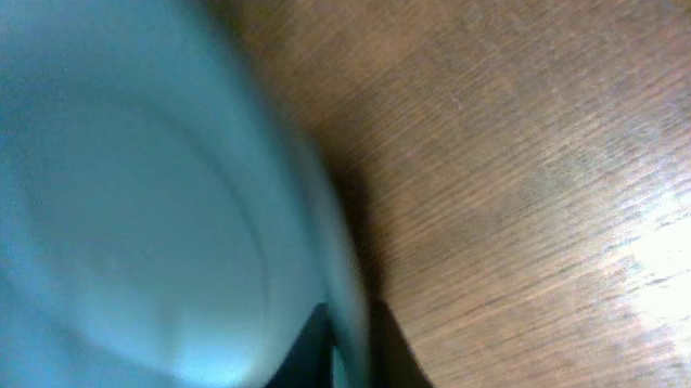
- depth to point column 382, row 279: 10cm
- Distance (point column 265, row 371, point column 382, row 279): 5cm
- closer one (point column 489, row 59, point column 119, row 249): point column 489, row 59
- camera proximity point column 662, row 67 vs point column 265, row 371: point column 662, row 67
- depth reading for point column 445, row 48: 8cm
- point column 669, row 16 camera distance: 7cm
